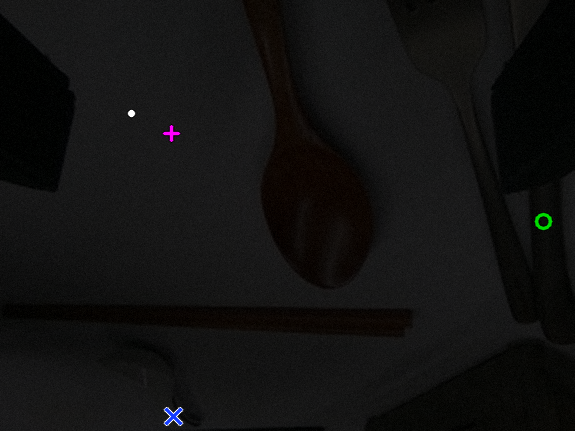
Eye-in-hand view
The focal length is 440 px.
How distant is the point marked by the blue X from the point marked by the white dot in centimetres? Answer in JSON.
{"value_cm": 24.4}

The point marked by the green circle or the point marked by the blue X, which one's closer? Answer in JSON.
{"value": "point marked by the green circle"}

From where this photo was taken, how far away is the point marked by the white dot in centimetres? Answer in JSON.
{"value_cm": 16.5}

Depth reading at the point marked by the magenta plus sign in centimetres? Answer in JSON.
{"value_cm": 16.7}

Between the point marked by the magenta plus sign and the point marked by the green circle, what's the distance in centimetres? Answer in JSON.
{"value_cm": 14.4}

